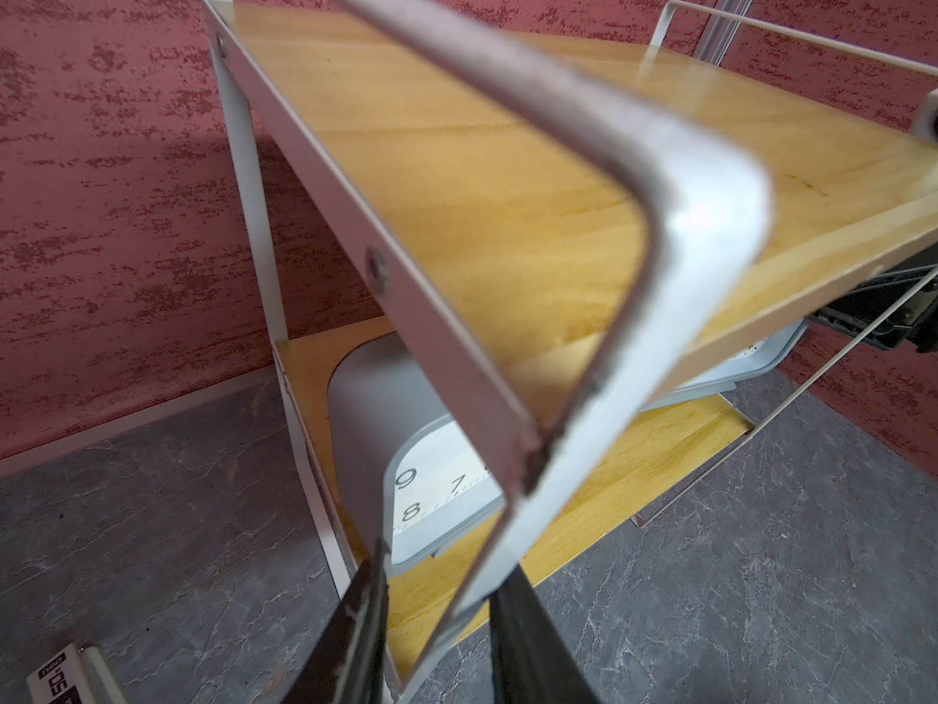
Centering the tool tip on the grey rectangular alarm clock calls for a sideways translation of 7 mm to the left.
